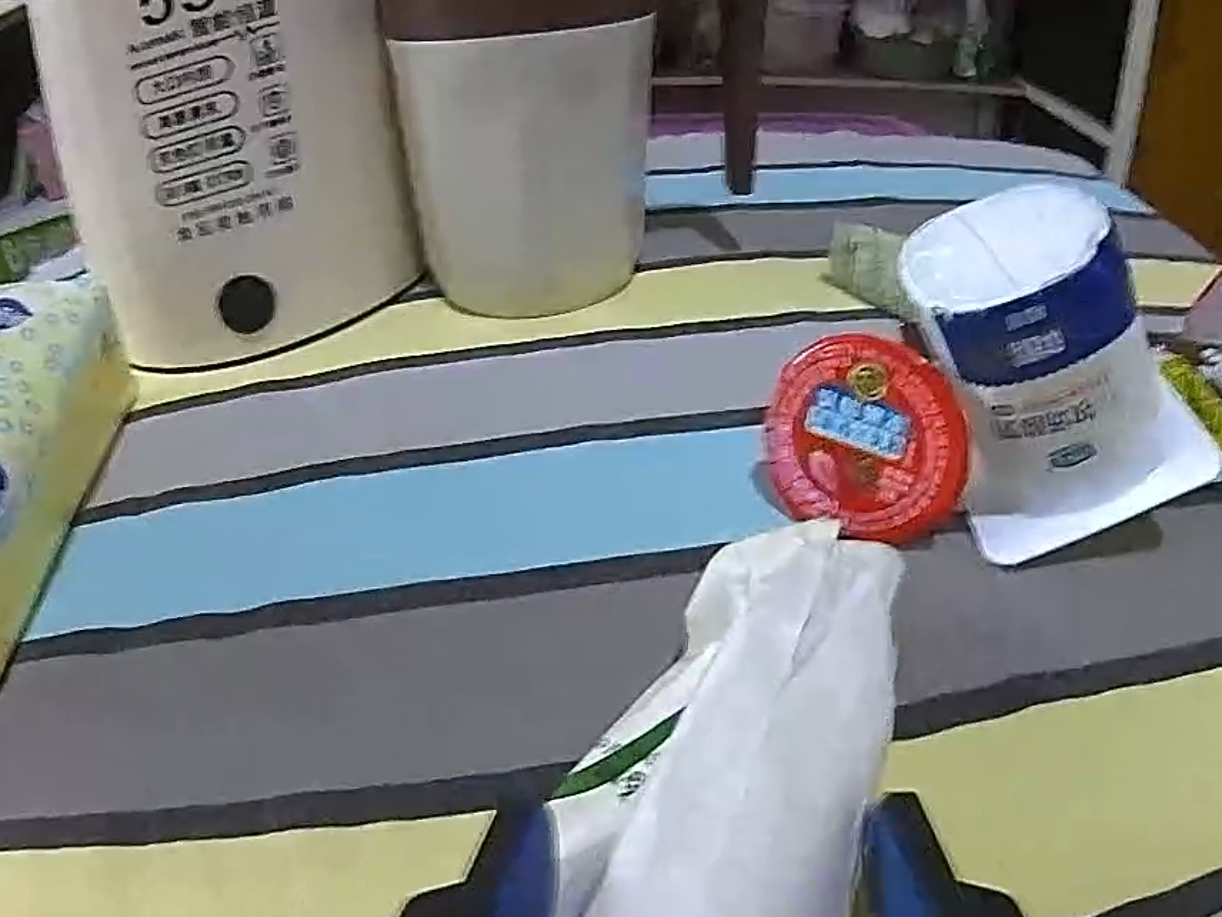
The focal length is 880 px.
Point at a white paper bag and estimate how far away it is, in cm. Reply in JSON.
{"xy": [713, 814], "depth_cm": 10.9}
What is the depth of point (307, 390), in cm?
24.2
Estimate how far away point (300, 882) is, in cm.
13.4
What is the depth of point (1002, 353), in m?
0.161
